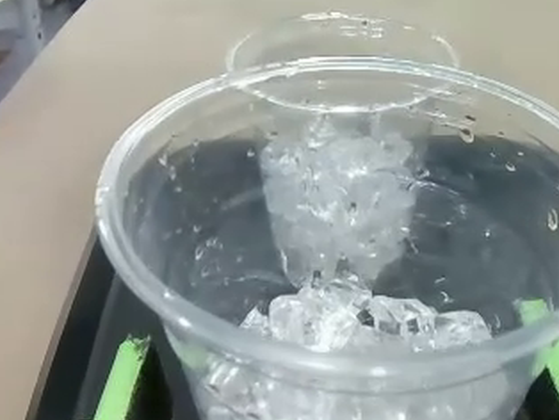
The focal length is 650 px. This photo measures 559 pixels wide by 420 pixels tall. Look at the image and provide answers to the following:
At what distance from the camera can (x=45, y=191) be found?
0.370m

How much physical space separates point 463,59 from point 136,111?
0.254 metres

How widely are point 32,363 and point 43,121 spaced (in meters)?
0.217

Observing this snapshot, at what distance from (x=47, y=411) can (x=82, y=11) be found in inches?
18.76

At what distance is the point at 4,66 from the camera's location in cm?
248.4

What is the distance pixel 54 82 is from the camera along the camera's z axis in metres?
0.484

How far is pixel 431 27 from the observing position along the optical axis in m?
0.536

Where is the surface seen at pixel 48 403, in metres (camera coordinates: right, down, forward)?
(-0.090, 0.077, 0.235)

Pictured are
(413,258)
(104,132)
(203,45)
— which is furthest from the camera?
(203,45)

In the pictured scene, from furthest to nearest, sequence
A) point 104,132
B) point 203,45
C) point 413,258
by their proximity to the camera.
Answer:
point 203,45 > point 104,132 > point 413,258

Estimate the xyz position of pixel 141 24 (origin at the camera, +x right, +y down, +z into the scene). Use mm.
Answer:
(-128, -168, 566)

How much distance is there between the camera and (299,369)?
8.4cm

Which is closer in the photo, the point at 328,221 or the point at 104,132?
the point at 328,221

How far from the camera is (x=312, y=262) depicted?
15.9 centimetres

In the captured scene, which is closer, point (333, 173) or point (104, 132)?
point (333, 173)

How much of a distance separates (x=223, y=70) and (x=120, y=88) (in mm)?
80

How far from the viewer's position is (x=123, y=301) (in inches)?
11.65

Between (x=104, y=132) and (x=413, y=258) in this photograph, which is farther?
(x=104, y=132)

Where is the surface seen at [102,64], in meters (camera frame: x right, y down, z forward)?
(-0.145, -0.115, 0.503)

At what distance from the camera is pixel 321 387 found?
0.283 feet

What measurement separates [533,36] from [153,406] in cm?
50.3

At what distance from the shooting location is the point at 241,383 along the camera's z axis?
94 mm

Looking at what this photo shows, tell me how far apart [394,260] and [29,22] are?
2.910 feet
